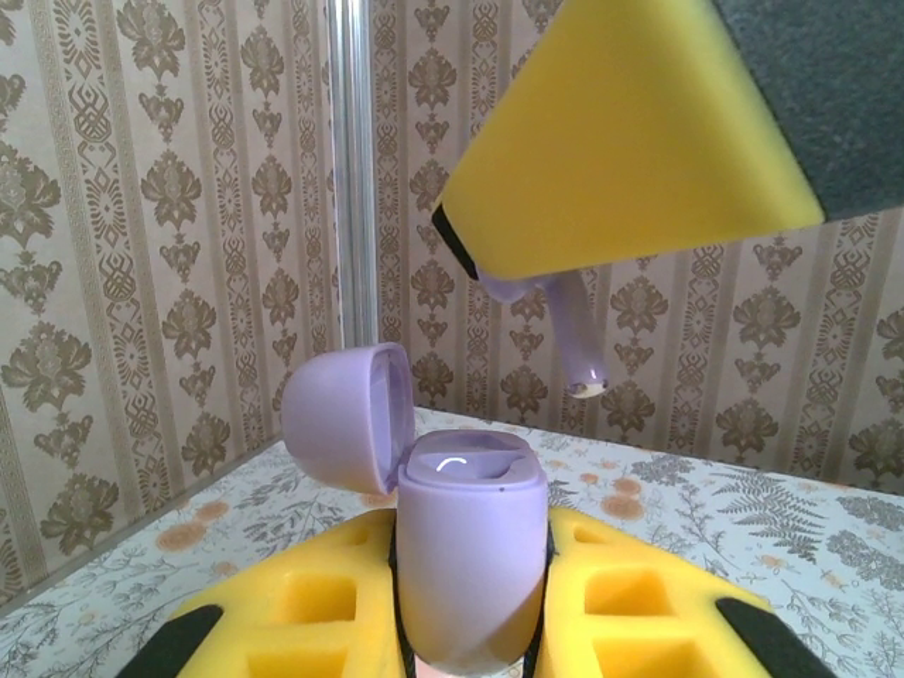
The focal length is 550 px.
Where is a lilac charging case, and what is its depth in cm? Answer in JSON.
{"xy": [472, 514], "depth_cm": 6.5}
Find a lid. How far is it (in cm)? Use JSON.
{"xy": [346, 399], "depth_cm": 7.0}
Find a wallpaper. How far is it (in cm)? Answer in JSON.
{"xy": [754, 352], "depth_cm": 63.9}
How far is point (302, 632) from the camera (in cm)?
6.0
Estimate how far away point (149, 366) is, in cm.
52.8
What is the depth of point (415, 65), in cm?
71.2
